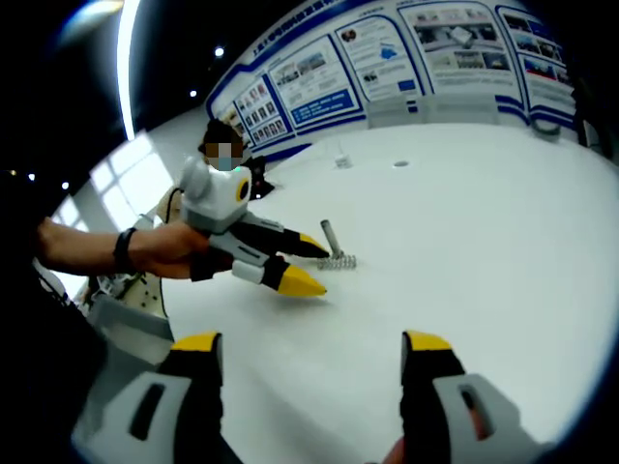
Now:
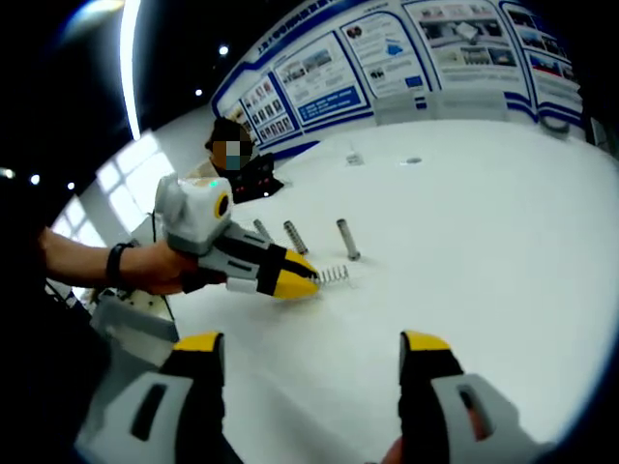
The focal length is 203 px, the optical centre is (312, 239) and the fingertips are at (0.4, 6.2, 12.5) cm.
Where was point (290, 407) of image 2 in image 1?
[288, 407]
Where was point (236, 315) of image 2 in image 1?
[233, 313]
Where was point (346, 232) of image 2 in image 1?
[330, 232]
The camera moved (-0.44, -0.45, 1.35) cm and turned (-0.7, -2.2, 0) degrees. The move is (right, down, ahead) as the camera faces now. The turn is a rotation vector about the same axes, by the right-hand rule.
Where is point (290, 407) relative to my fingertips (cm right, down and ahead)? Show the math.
In image 1: (288, 407)
Lens distortion: too large to triangulate
Depth by eye ≈ 13.4 cm
Right of the camera ≈ -2.0 cm
Down from the camera ≈ 14.9 cm
From the fingertips = (right, down, depth) - fingertips = (-2.0, 14.9, 13.4) - (0.4, 6.2, 12.5) = (-2.4, 8.7, 0.9) cm
Is that point where the fingertips would close? no
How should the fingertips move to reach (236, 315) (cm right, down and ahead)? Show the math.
In image 1: (233, 313)
Lens distortion: small
With the camera's turn undone = (233, 313) rotated by (0.7, 2.2, 0) degrees = (242, 309)
Parallax in x = 242 - 236 = 6 px, too small to triangulate
Depth by eye ≈ 25.9 cm
Right of the camera ≈ -10.8 cm
Down from the camera ≈ 10.8 cm
From the fingertips = (right, down, depth) - fingertips = (-10.8, 10.8, 25.9) - (0.4, 6.2, 12.5) = (-11.2, 4.6, 13.4) cm
Is that point where the fingertips would close? no
